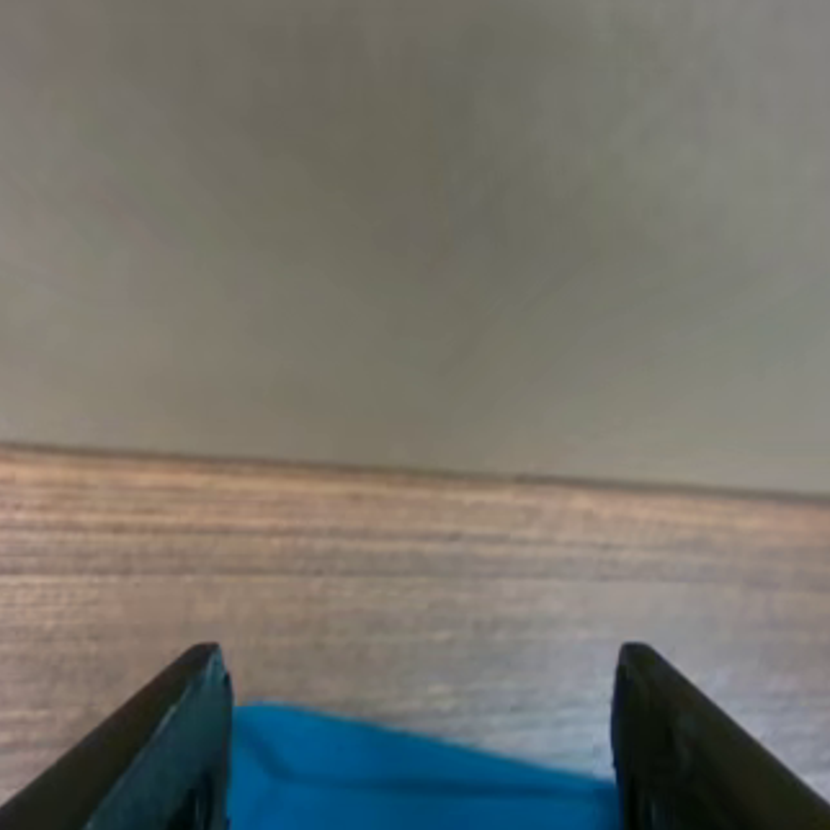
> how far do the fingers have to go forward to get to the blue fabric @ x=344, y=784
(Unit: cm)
roughly 7.1cm
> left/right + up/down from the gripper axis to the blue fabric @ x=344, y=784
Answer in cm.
left 2.0cm and down 10.6cm
